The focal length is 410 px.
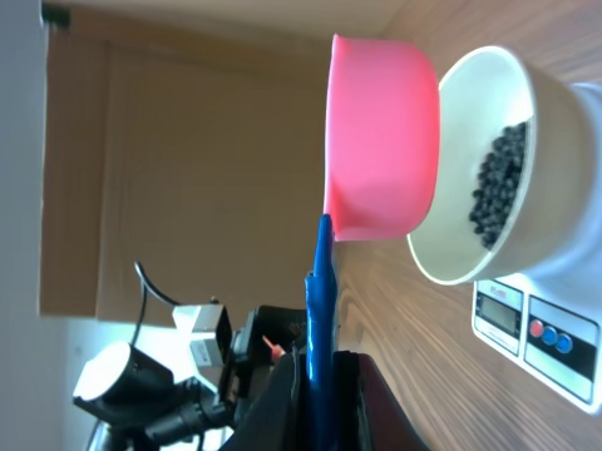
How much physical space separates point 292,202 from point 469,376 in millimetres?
714

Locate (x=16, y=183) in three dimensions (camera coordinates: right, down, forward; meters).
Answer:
(-1.560, -0.232, 2.338)

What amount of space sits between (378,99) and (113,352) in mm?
371

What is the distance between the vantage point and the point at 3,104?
2.255 metres

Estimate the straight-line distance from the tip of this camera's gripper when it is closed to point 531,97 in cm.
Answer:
19.4

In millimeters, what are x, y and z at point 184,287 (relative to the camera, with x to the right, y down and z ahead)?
(-300, 162, 1085)

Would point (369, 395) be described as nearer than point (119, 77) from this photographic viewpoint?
Yes

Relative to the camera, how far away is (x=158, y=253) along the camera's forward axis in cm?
107.0

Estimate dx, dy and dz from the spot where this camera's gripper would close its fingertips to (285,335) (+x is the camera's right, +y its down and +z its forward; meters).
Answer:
(-0.022, 0.080, 0.334)

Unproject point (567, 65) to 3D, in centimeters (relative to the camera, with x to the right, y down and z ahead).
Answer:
(22.0, -13.2, 31.8)

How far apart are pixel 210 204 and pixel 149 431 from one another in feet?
2.293

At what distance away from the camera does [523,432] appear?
322mm

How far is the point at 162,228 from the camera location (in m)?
1.060

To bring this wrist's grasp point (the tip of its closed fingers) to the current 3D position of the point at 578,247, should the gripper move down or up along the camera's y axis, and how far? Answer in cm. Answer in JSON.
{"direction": "up", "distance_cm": 2.1}

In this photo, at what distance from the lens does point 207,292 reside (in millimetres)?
1089

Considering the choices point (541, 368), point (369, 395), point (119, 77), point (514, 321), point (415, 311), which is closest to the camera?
point (369, 395)

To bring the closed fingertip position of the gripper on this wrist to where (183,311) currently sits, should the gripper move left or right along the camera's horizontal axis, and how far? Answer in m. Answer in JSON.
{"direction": "left", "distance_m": 0.111}

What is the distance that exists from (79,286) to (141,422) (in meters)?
0.815

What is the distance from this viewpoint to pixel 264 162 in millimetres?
1038

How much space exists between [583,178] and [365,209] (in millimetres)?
174

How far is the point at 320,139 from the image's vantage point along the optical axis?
1041 mm

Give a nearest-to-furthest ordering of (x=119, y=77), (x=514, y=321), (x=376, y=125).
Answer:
(x=376, y=125)
(x=514, y=321)
(x=119, y=77)

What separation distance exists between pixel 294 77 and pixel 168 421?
32.69 inches

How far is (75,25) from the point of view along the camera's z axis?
970mm

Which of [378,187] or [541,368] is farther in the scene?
[541,368]

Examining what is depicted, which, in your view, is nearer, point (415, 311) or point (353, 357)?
point (353, 357)

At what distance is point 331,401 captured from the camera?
0.075 m
